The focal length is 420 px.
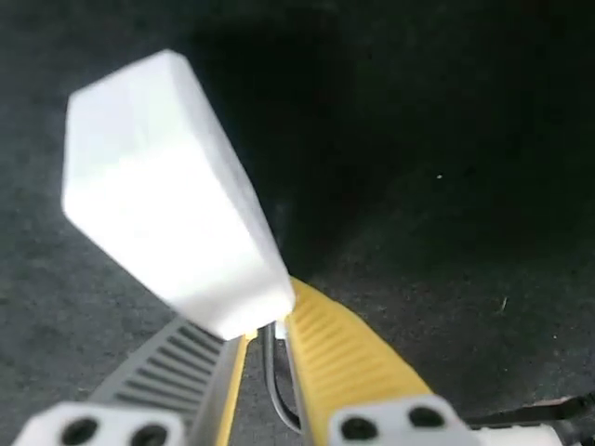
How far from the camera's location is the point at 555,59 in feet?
0.281

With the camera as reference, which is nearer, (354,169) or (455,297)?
(354,169)

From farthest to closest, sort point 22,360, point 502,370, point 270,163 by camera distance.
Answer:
point 502,370, point 22,360, point 270,163

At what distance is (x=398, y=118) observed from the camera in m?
0.090

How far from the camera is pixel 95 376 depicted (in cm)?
13.5

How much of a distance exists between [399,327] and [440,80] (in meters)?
0.081

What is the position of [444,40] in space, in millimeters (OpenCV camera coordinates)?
(30, -34, 80)

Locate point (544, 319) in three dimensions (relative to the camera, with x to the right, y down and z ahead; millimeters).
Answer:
(86, 34, 142)

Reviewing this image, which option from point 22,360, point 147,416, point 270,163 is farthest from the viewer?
point 22,360

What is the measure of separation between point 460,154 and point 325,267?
44mm

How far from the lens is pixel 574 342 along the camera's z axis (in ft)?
0.505

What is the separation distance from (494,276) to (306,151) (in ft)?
0.236

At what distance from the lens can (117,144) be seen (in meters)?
0.068

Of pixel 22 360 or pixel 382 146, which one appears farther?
pixel 22 360

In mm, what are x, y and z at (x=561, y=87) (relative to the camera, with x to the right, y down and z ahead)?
(58, -27, 89)

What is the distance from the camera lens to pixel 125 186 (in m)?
0.068

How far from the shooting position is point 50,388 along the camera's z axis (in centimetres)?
13.6

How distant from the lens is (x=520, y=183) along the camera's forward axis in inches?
4.10

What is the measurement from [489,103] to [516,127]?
0.033 feet

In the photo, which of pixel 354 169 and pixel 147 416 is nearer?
pixel 147 416

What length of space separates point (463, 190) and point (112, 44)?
83mm

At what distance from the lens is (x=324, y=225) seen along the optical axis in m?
0.106
